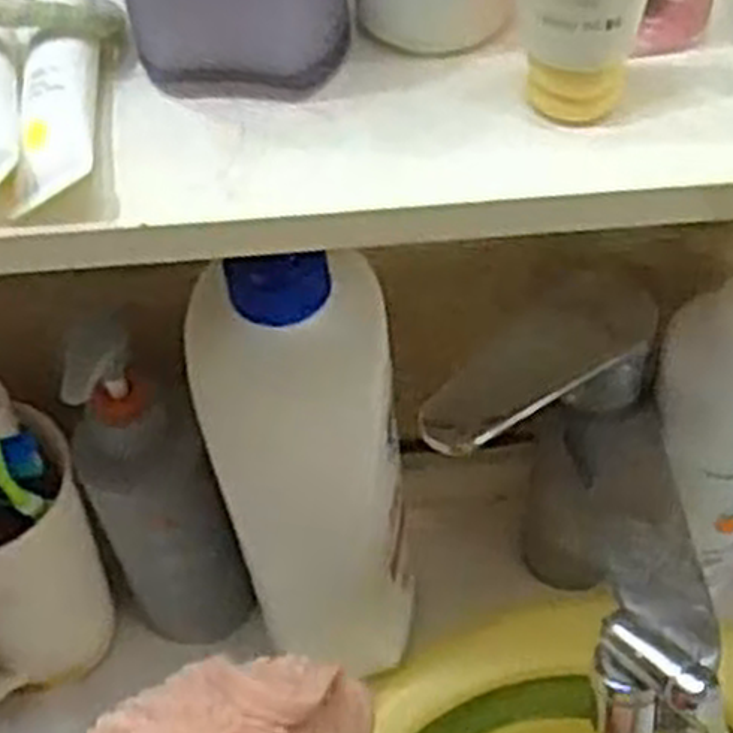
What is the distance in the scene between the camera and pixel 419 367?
0.530 metres

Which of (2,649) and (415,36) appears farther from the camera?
(2,649)

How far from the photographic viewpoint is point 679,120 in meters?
0.336

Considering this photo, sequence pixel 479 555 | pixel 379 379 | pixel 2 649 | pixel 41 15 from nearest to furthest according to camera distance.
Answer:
pixel 41 15 → pixel 379 379 → pixel 2 649 → pixel 479 555

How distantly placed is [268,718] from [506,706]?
0.296 meters

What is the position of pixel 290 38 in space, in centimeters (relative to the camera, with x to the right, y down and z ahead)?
(-1.9, -8.8, 33.2)

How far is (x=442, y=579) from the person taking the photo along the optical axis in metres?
0.589

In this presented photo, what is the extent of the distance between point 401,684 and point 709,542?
0.160 m

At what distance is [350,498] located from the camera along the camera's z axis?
0.444 metres

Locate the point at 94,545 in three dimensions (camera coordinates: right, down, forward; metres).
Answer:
(-0.122, 0.082, 0.547)

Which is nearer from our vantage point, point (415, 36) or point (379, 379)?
point (415, 36)

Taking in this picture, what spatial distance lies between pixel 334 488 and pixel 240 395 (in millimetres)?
49

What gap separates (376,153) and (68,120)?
8.2 cm

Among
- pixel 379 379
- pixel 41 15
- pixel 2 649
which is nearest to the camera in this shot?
pixel 41 15

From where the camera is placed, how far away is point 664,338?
18.97 inches

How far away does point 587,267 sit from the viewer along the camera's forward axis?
0.511 meters

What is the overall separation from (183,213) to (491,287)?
219mm

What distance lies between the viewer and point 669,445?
1.608 ft

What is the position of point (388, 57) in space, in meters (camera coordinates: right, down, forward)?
(0.007, -0.089, 0.357)

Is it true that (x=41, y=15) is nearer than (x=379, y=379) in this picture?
Yes

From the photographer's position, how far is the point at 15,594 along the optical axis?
0.510 meters

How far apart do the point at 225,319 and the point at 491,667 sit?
0.228 meters

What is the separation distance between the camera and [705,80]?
1.124 feet
